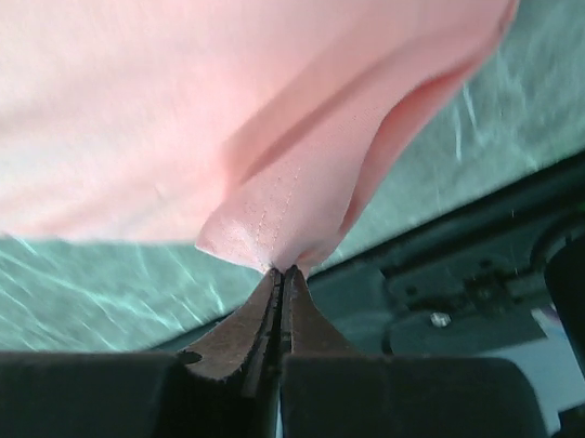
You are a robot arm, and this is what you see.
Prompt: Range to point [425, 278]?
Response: 0.22 metres.

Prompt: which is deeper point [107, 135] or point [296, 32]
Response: Point [107, 135].

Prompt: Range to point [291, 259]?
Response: 0.14 metres.

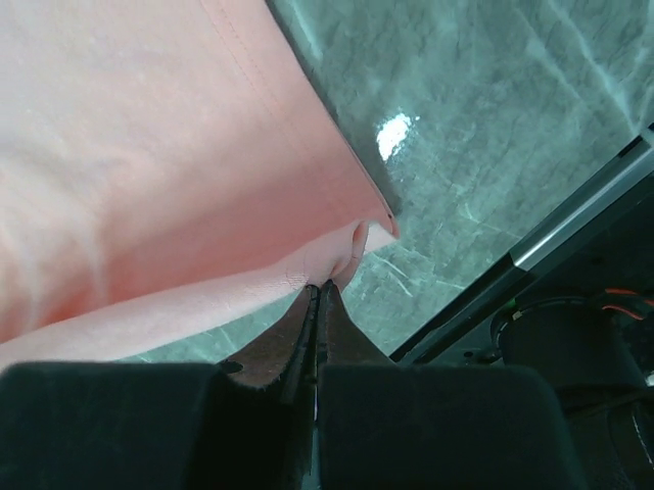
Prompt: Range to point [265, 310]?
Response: 0.28 metres.

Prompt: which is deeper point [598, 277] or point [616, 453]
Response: Point [598, 277].

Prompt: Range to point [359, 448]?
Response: 0.03 metres.

